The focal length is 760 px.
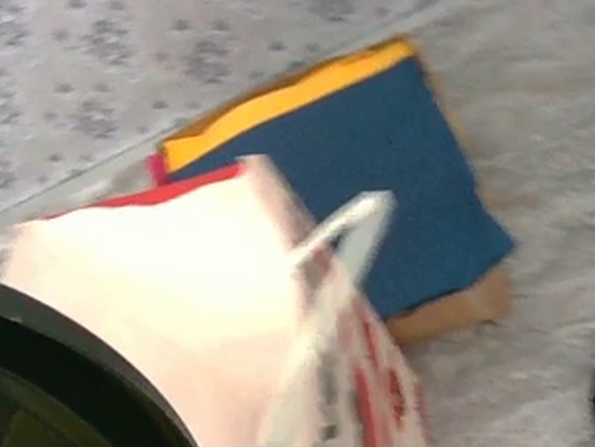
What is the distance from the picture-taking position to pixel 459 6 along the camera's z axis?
642mm

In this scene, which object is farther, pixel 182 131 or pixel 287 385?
pixel 182 131

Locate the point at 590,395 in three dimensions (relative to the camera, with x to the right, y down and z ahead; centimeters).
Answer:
(16.4, 9.8, 45.3)

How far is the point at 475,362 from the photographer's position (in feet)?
1.591

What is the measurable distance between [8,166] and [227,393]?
53.2 centimetres

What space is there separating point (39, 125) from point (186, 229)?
443mm

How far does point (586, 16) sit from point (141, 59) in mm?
339

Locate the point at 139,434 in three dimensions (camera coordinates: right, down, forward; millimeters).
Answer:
(-16, 22, 75)

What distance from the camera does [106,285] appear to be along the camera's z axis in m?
0.282

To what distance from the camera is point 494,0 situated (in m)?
0.624

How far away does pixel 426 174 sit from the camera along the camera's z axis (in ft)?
1.659

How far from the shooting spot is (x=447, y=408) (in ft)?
1.562

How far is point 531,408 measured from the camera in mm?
460

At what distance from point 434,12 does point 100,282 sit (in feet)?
1.492

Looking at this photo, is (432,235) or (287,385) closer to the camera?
(287,385)

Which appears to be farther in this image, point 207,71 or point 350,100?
point 207,71

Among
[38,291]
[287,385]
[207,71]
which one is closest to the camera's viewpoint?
[287,385]

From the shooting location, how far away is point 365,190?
0.515 meters

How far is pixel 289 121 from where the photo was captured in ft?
1.857

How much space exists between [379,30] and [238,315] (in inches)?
18.44

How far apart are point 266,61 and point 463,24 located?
164 millimetres

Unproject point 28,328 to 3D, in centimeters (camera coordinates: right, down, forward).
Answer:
(-2.6, 1.0, 7.0)

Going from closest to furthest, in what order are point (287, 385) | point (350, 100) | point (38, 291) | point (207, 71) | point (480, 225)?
1. point (287, 385)
2. point (38, 291)
3. point (480, 225)
4. point (350, 100)
5. point (207, 71)
